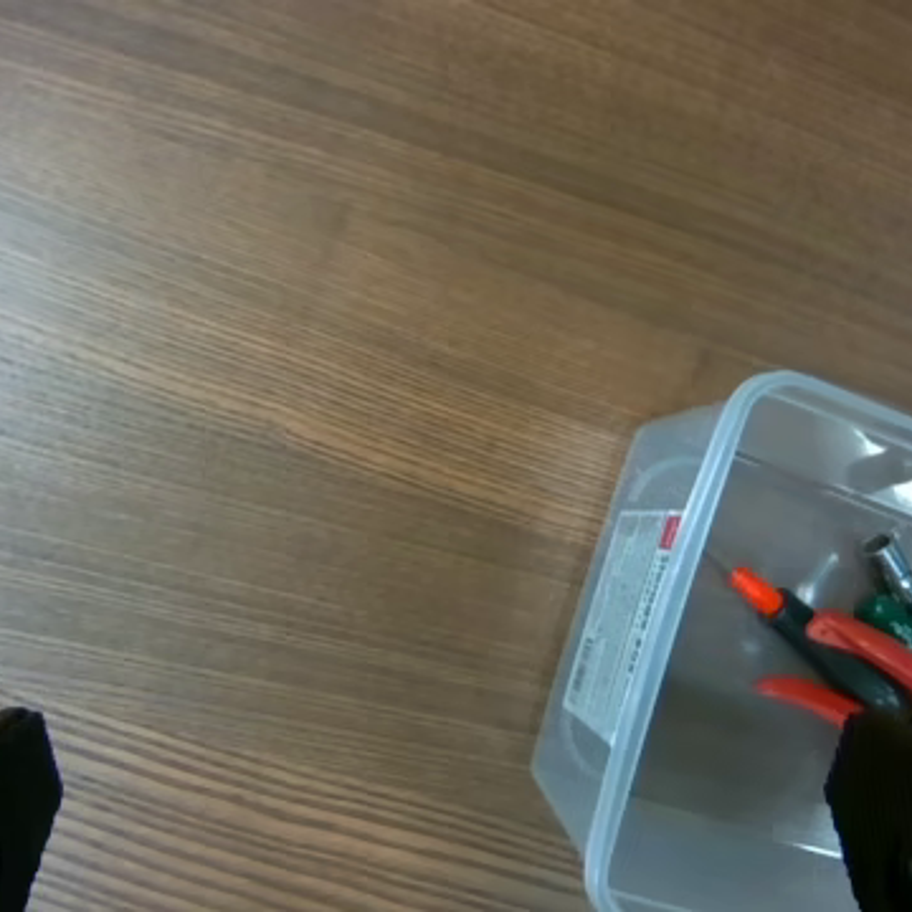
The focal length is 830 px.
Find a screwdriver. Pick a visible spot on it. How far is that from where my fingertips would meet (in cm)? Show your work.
Where the fingertips would meet: at (442, 750), depth ≈ 9.5 cm
Screwdriver: at (849, 675), depth ≈ 35.4 cm
Ahead = object depth - fingertip depth = 35.4 - 9.5 = 25.9 cm
Right of the fingertips ≈ 17.4 cm
Down from the fingertips ≈ 6.0 cm
Straight-line distance = √(ahead² + right² + down²) = √(25.9² + 17.4² + 6.0²) = 31.8 cm
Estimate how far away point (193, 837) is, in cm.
32.1
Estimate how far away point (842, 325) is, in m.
0.382
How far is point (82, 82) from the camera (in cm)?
31.8
